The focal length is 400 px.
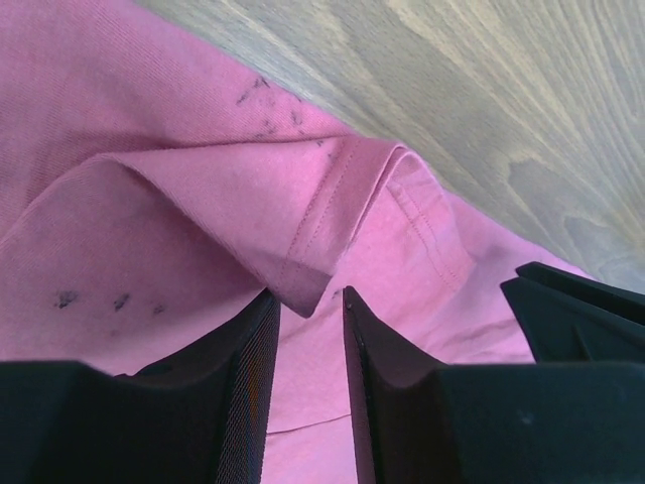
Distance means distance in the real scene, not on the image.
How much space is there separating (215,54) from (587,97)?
0.252 meters

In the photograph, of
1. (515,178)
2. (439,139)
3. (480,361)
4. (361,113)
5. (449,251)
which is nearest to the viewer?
(361,113)

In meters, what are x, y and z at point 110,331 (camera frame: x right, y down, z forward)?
(-0.069, 0.027, 0.125)

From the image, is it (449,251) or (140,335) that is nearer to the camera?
(140,335)

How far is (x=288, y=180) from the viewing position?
13.8cm

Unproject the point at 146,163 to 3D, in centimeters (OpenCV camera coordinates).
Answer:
(-4.9, -2.3, 10.6)

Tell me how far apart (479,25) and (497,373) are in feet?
0.633

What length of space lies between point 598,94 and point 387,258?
202 millimetres

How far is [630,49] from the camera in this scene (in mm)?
264

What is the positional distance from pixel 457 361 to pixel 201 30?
0.254 metres

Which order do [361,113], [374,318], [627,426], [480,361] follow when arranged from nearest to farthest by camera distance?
1. [627,426]
2. [374,318]
3. [361,113]
4. [480,361]

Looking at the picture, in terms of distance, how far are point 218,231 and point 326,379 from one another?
0.116 meters

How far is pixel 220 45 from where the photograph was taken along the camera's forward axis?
0.404 feet

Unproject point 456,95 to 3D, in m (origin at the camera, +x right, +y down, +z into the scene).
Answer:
(0.063, -0.074, 0.189)

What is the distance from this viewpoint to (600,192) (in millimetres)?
329

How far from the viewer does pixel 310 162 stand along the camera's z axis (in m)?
0.143

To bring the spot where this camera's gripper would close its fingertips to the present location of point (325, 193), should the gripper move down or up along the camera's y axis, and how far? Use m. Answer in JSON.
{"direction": "up", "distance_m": 0.037}

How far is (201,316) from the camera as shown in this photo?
0.469 feet

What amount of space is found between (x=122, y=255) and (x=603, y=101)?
31.4 centimetres

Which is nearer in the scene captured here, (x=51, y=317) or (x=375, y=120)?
(x=51, y=317)

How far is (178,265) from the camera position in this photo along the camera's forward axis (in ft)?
0.428

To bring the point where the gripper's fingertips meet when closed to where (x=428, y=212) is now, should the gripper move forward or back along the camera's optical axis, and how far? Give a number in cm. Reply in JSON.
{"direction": "forward", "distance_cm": 3.9}

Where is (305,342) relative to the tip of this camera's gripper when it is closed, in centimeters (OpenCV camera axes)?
(-0.4, 2.9, 4.1)

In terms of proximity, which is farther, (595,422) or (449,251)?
(449,251)

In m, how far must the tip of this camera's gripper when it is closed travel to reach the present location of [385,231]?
0.053

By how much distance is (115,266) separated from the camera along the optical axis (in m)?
0.118

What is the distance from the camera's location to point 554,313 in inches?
7.31
